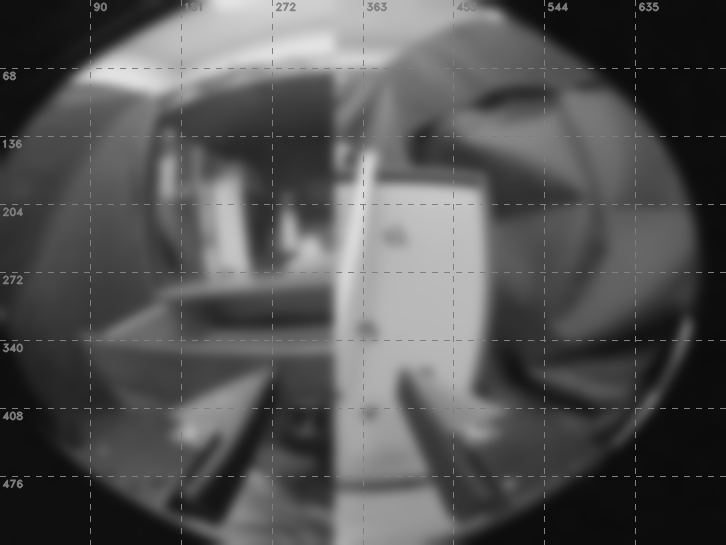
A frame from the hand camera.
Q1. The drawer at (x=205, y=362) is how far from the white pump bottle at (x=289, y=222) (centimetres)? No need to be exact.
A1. 50

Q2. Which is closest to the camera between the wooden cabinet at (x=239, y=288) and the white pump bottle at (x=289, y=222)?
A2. wooden cabinet

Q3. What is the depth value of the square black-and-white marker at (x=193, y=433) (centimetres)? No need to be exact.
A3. 5

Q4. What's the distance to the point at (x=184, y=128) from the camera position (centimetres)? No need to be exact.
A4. 31

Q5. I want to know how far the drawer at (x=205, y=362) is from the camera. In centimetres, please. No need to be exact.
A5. 13

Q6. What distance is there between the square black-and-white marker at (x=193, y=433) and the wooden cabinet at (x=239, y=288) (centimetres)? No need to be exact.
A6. 27

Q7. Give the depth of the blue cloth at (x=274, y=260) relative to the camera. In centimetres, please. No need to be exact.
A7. 49

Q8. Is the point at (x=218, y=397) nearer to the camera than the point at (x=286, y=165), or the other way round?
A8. point at (x=218, y=397)

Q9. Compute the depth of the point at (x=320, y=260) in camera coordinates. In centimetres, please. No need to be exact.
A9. 30

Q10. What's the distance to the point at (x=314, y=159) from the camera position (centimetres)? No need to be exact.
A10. 60

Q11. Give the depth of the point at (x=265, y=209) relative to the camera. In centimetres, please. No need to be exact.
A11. 60

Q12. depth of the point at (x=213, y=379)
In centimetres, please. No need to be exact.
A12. 13

